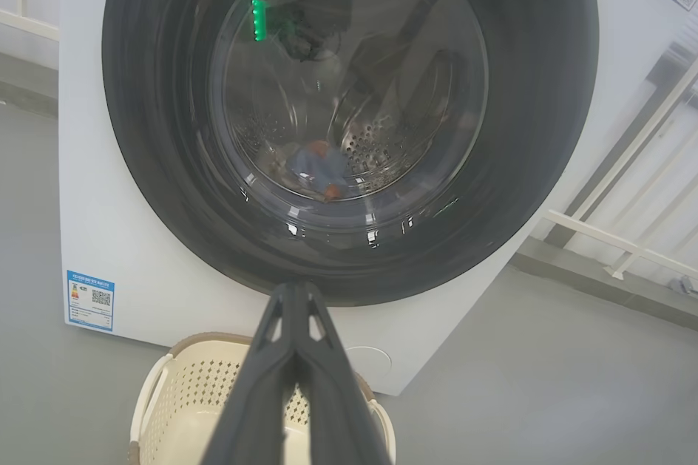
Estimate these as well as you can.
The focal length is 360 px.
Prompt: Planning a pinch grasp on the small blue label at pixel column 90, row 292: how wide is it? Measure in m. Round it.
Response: The small blue label at pixel column 90, row 292 is roughly 0.07 m across.

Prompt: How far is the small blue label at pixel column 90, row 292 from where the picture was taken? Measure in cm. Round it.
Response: Measured from the camera, the small blue label at pixel column 90, row 292 is 52 cm away.

